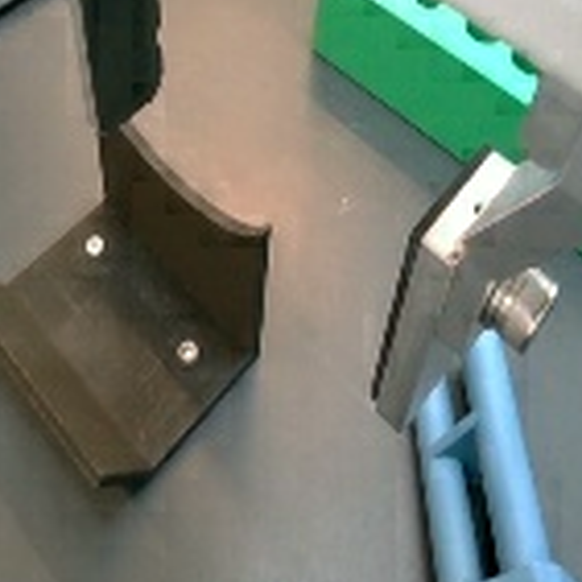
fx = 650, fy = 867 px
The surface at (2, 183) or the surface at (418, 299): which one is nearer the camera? The surface at (418, 299).
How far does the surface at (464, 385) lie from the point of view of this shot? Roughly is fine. 346 mm.
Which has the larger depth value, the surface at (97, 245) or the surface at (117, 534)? The surface at (97, 245).
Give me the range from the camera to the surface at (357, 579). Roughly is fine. 290 mm.
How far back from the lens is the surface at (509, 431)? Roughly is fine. 280 mm.
